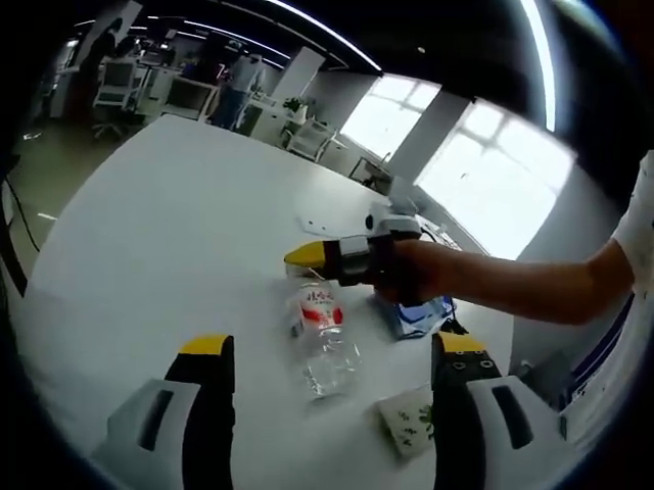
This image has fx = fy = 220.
[request] What is the distance between the camera and the strip at (317, 227) (cm)? Reply in plain English.
[reply] 47.9 cm, roughly.
[request] Estimate depth: the white table at (164, 235). Answer in cm. Reply in plain English.
[reply] 21.9 cm, roughly.
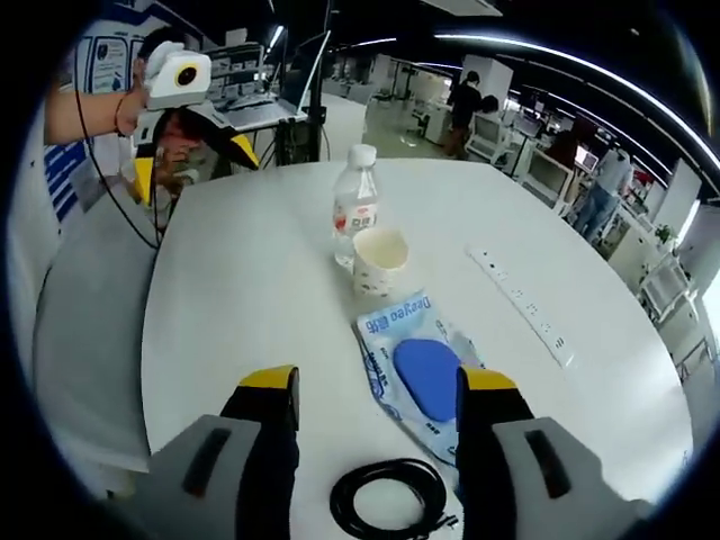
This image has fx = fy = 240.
[request] What is the distance between the camera and the bottle at (354, 208) (cm)? Reply in plain English.
[reply] 28.4 cm, roughly.
[request] Estimate depth: the spot at (299, 186). Answer in cm. Reply in plain English.
[reply] 52.9 cm, roughly.
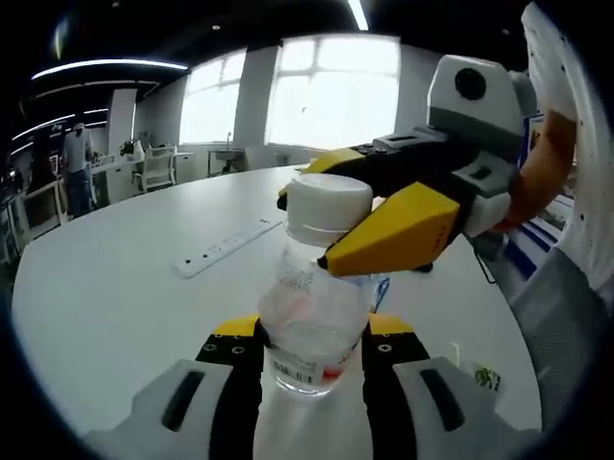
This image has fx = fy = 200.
[request] What is the distance between the camera and the power strip at (225, 247) (cm)? Reply in plain English.
[reply] 35.5 cm, roughly.
[request] Estimate depth: the spot at (167, 101). Answer in cm. Reply in plain English.
[reply] 321.5 cm, roughly.
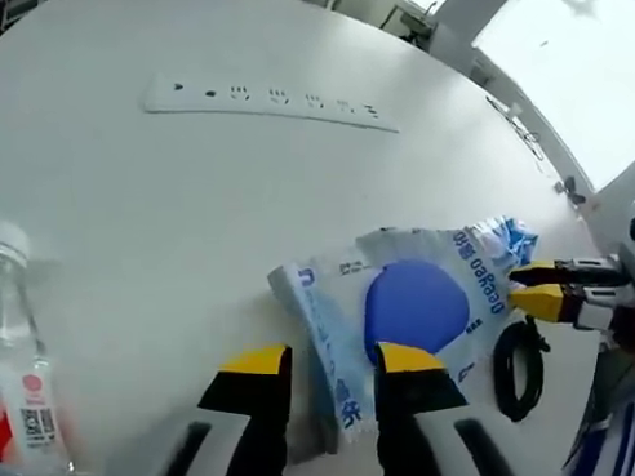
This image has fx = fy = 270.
[request] What is the distance between the camera and the white table at (171, 204) (cm)? Reply in plain English.
[reply] 15.4 cm, roughly.
[request] Estimate depth: the blue flowered tissue pack at (500, 236). Answer in cm. Reply in plain English.
[reply] 27.8 cm, roughly.
